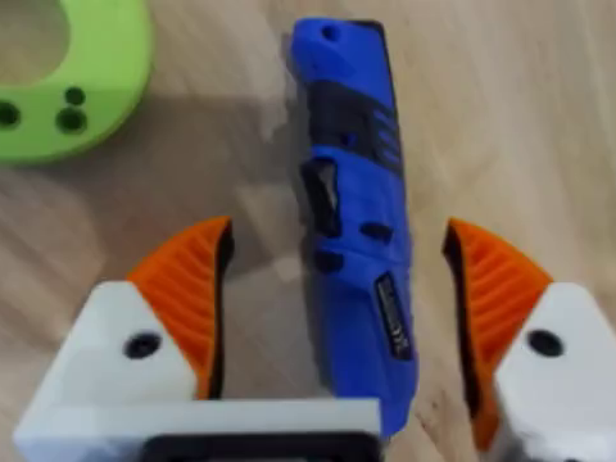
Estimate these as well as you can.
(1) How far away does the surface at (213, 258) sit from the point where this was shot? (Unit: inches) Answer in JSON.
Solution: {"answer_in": 6.6}
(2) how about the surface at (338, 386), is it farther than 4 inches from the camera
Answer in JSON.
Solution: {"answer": true}
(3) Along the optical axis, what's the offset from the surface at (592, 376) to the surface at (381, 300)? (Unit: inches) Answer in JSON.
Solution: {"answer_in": 3.6}
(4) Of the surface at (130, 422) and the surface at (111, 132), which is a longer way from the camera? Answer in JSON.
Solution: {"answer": "surface at (111, 132)"}
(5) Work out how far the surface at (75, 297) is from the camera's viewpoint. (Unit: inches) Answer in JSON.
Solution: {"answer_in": 7.7}
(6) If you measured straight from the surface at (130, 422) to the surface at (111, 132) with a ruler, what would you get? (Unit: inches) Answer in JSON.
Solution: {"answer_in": 4.2}
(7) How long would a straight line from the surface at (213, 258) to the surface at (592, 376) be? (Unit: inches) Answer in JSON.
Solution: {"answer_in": 4.7}
